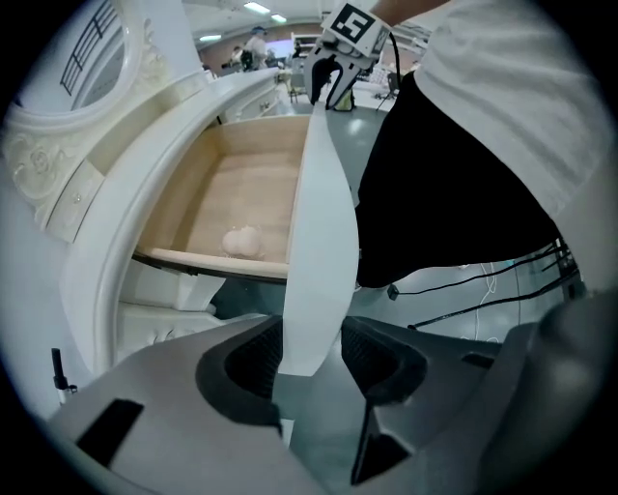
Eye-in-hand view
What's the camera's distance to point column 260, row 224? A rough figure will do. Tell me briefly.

In this image, the depth of point column 260, row 224 is roughly 23 cm.

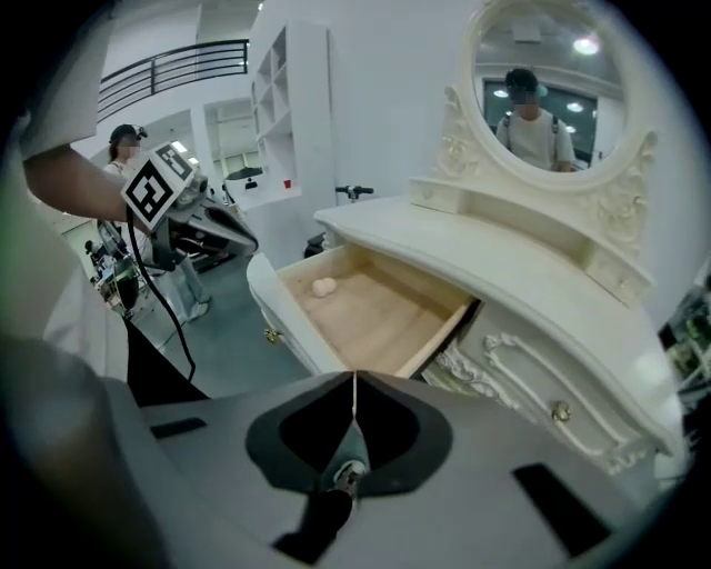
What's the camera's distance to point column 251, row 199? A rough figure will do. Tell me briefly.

In this image, the depth of point column 251, row 199 is roughly 103 cm.

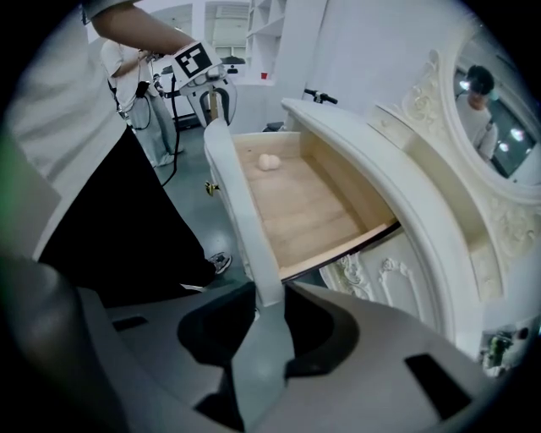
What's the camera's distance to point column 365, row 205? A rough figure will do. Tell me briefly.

In this image, the depth of point column 365, row 205 is roughly 26 cm.

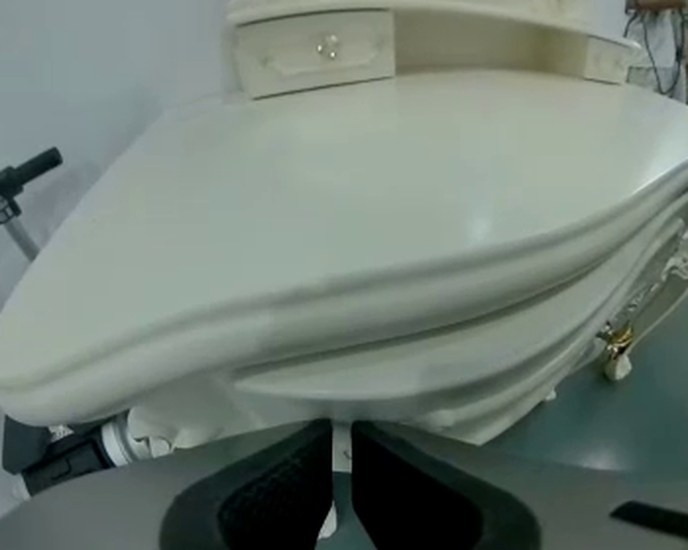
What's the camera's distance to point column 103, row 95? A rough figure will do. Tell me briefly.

In this image, the depth of point column 103, row 95 is roughly 30 cm.

